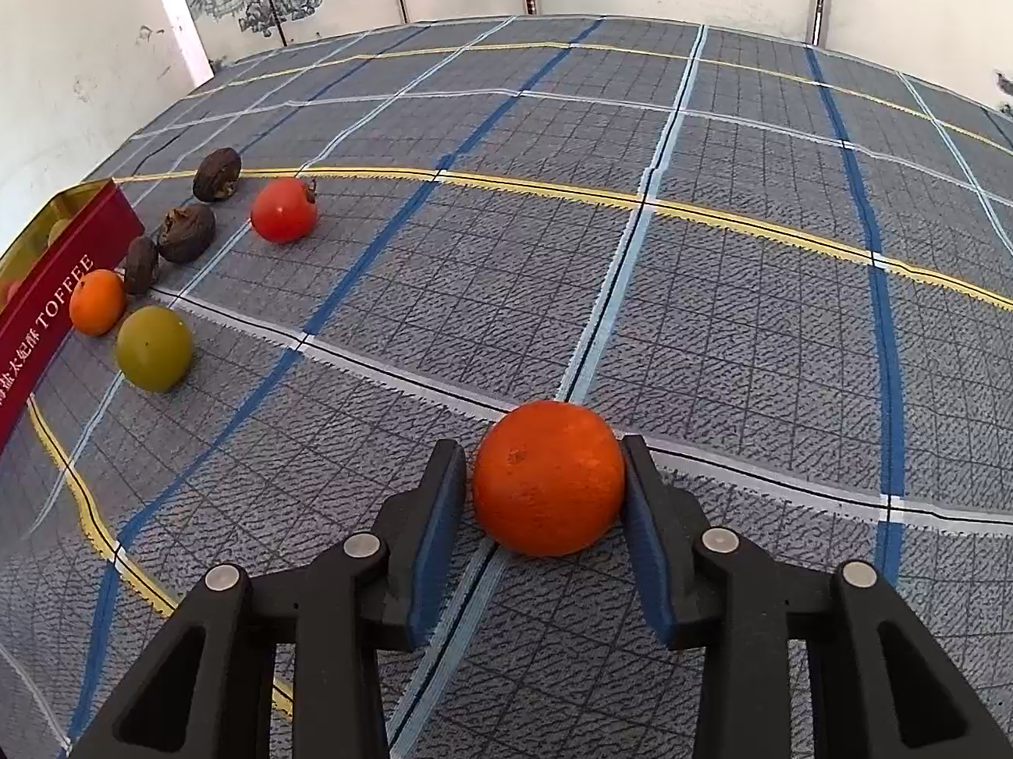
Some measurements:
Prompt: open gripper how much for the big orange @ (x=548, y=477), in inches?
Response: roughly 1.3 in

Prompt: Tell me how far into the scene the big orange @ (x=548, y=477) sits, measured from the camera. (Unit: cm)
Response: 9.4 cm.

